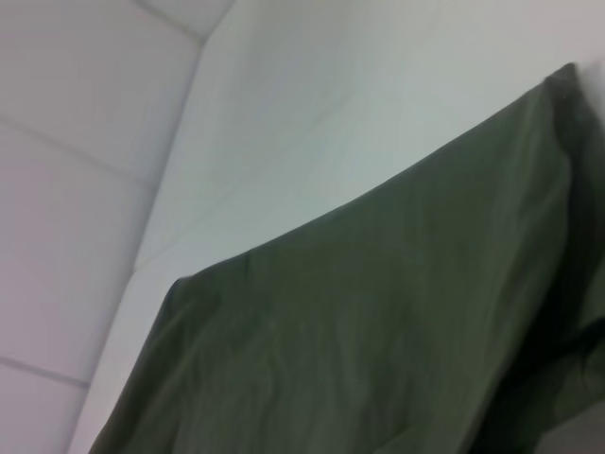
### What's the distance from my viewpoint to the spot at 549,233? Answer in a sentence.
The camera's distance to the spot at 549,233 comes out to 10.4 in.

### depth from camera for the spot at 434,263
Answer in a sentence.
Measured from the camera, the spot at 434,263 is 13.0 in away.

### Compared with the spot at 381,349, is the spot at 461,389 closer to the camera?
yes

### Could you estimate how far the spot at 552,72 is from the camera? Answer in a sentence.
Looking through the camera, the spot at 552,72 is about 12.6 in away.

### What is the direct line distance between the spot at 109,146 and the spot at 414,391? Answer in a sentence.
The Euclidean distance from the spot at 109,146 to the spot at 414,391 measures 37.4 in.

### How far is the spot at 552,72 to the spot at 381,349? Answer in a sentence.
In the real scene, the spot at 552,72 and the spot at 381,349 are separated by 7.2 in, point to point.

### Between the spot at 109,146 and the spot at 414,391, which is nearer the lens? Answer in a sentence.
Depth-wise, of the spot at 414,391 and the spot at 109,146, the nearer is the spot at 414,391.

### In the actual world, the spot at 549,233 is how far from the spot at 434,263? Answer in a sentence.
The straight-line distance between the spot at 549,233 and the spot at 434,263 is 3.1 in.

